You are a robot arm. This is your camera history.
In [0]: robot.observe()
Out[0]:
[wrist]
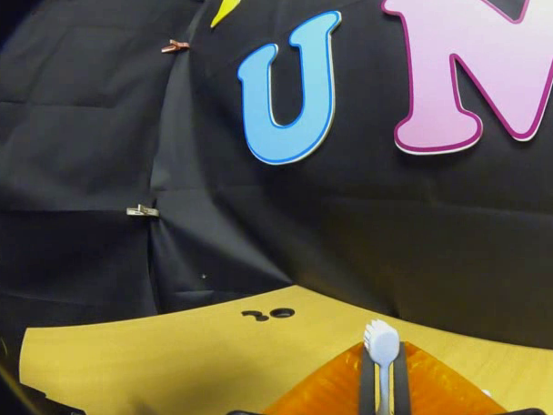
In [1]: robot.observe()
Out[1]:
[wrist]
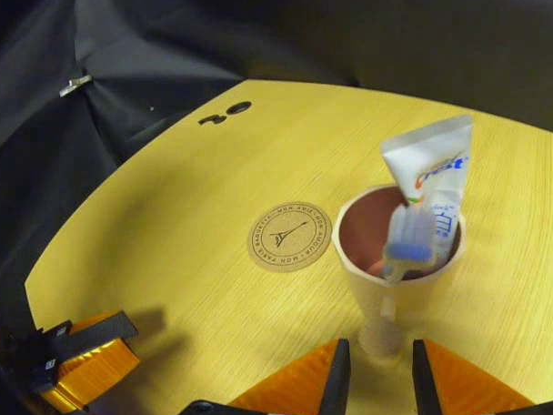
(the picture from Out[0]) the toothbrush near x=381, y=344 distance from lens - 12 centimetres
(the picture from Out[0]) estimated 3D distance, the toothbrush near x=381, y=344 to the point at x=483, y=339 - 35 centimetres
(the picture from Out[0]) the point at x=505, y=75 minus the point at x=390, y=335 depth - 9 centimetres
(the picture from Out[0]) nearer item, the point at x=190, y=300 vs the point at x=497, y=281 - The point at x=497, y=281
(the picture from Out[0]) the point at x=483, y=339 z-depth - 31 centimetres
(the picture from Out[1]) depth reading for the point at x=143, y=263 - 35 centimetres
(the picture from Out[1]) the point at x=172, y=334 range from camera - 26 centimetres
